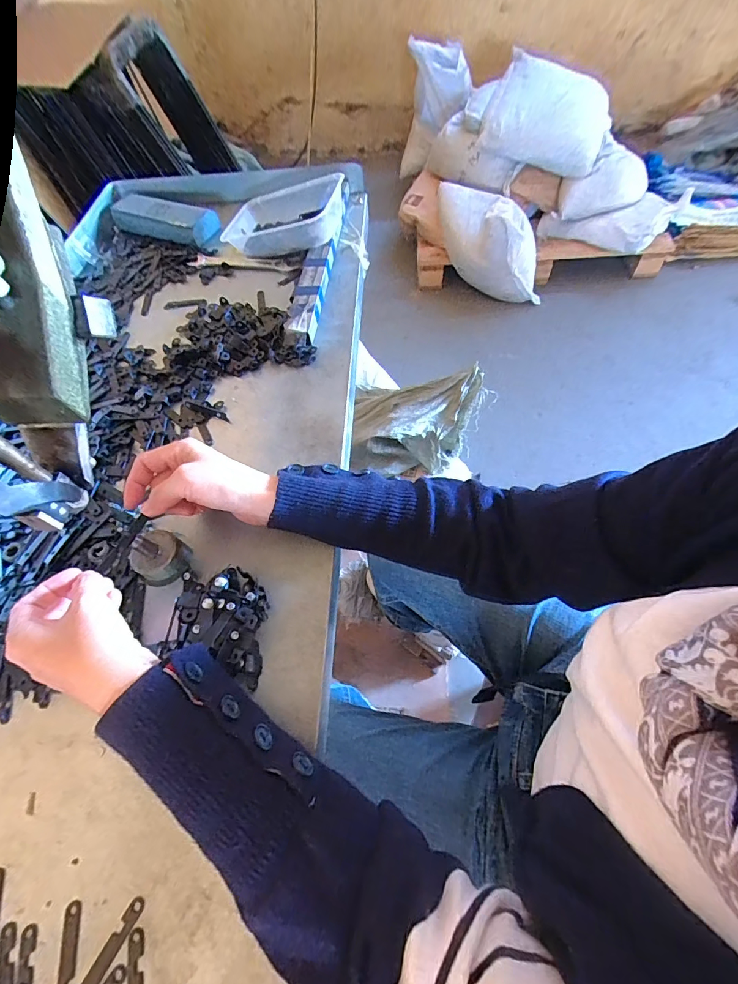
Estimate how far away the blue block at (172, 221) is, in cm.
61.2
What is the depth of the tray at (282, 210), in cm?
55.9
